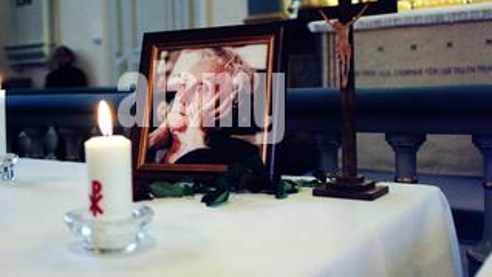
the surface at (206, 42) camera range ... 1.8 m
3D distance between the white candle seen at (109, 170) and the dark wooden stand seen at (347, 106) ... 0.6 m
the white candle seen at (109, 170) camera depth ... 1.4 m
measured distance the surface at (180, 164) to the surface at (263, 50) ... 0.3 m
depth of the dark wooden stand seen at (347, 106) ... 1.7 m
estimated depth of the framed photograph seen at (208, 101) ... 1.8 m
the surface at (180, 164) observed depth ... 1.8 m
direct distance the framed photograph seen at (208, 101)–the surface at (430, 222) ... 0.5 m
